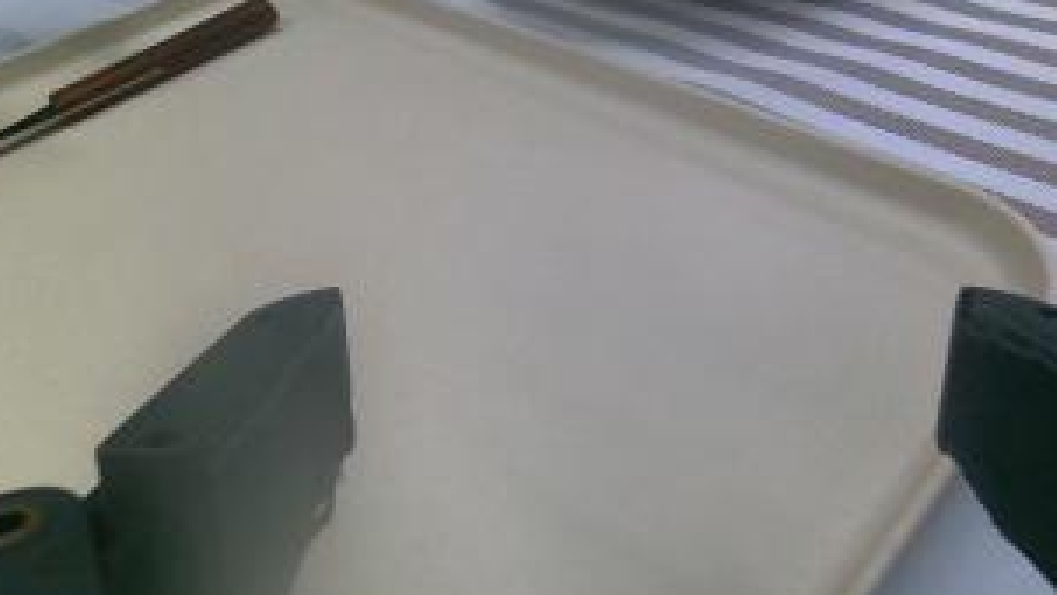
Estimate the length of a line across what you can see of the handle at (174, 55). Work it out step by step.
Physical size ≈ 9.6 cm
Edges: (58, 110), (273, 9)
Apparent size = √((273 − 58)² + (110 − 9)²) = 238 px
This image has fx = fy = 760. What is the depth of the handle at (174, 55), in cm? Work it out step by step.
Distance from the camera = focal length × physical size ÷ apparent size = 760 × 9.6 ÷ 238 = 30.7 cm
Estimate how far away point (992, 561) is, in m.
0.139
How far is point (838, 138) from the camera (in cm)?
21.9
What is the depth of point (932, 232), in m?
0.199
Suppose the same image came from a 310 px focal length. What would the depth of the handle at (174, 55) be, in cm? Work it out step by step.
Distance from the camera = focal length × physical size ÷ apparent size = 310 × 9.6 ÷ 238 = 12.5 cm
